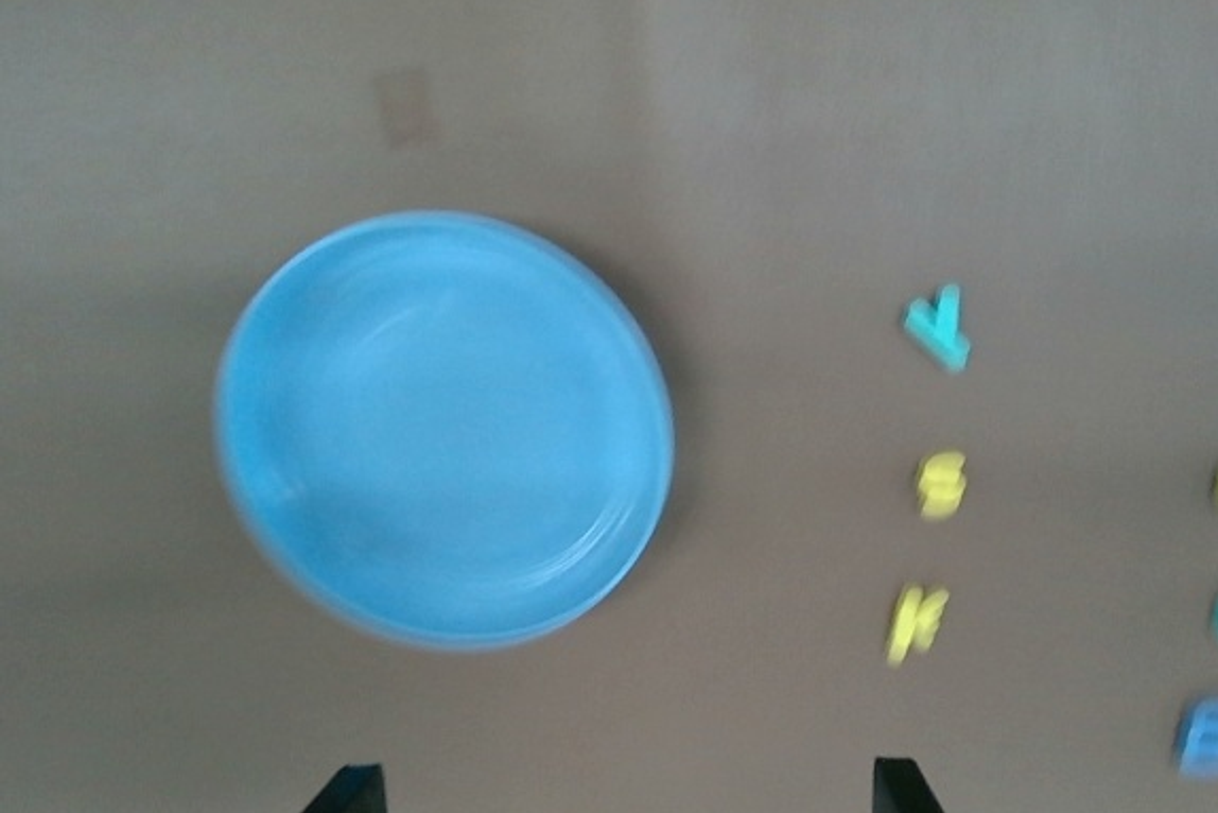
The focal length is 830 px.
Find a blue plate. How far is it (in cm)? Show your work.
Pixel: (446, 429)
Opposite edges: (248, 304), (641, 552)
Apparent size = √((641 − 248)² + (552 − 304)²) = 465 px
Actual size ≈ 19.8 cm
Distance = focal length × actual size ÷ apparent size = 830 × 19.8 ÷ 465 = 35.3 cm
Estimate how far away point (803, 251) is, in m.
0.359
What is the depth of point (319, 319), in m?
0.356
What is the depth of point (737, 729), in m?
0.436
